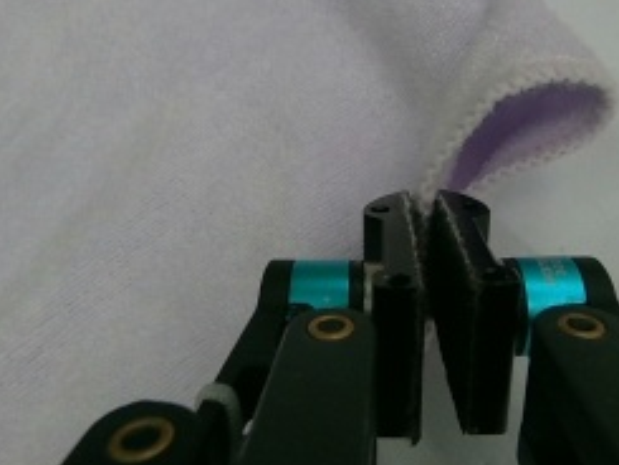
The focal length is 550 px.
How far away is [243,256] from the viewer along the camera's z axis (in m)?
0.12

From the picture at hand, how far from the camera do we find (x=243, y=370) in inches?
2.91

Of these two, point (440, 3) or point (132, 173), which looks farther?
point (132, 173)

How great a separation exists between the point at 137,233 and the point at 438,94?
2.97 inches

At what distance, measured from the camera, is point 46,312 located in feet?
0.42

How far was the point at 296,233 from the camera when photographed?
0.12 metres

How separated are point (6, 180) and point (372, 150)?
0.10m

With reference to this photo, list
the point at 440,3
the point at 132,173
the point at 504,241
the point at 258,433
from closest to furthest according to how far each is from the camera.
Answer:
the point at 258,433, the point at 504,241, the point at 440,3, the point at 132,173

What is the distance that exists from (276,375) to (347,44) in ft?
0.34

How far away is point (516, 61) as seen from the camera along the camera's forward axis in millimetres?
96

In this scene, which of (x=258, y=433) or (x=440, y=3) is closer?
(x=258, y=433)

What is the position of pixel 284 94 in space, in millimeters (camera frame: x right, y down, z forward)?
(-6, -35, 139)

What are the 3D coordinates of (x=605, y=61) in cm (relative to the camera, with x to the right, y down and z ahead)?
(7.0, -4.0, 12.2)

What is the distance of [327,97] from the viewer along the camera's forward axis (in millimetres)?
136

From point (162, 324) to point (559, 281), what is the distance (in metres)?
0.08

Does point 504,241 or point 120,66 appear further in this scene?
point 120,66

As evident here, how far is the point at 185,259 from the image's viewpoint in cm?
12.6

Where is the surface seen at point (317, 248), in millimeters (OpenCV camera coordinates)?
(2, 3, 110)

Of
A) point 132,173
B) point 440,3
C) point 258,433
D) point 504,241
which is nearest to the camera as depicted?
point 258,433

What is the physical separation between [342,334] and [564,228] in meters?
0.06

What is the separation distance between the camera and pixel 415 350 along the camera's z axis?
78mm

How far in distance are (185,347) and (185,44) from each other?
8.5 cm

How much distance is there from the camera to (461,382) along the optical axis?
7.9cm
